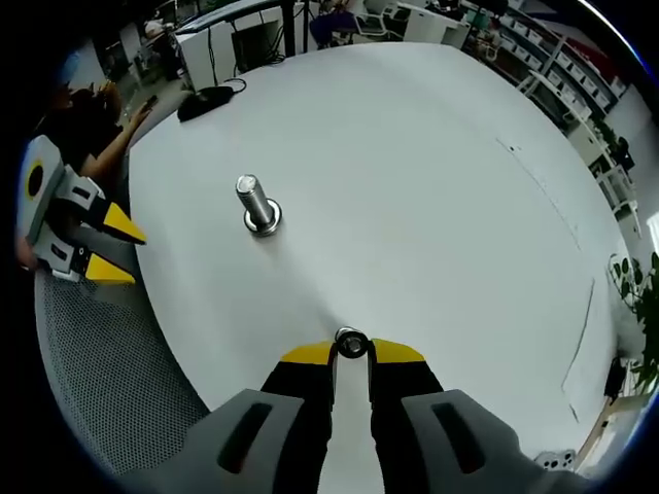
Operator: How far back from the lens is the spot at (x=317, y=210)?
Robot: 21.4 cm
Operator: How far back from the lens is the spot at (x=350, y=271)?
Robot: 19.5 cm
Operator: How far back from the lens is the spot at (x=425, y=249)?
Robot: 20.7 cm
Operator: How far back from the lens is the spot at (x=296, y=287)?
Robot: 18.6 cm
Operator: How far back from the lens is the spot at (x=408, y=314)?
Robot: 18.4 cm
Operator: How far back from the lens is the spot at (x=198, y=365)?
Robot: 15.2 cm
